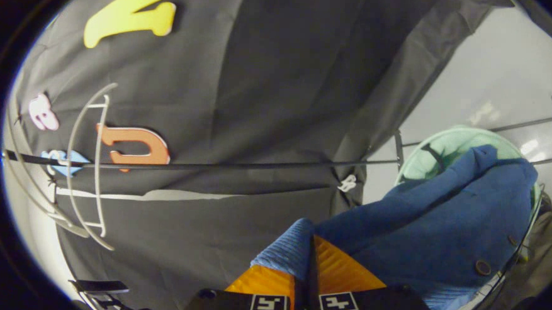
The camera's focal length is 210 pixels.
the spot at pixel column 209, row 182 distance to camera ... 88 cm
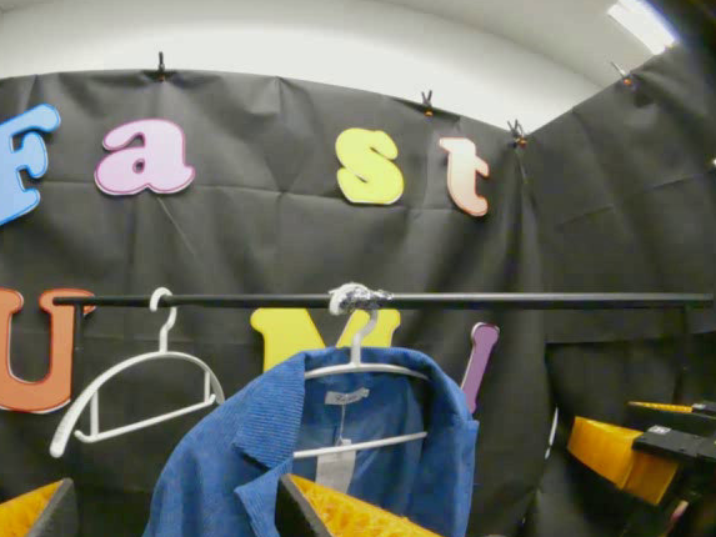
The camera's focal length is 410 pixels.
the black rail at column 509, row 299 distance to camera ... 37 cm
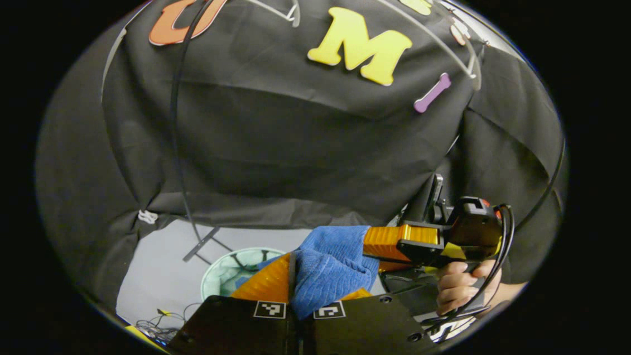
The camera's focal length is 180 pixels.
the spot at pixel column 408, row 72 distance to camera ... 48 cm
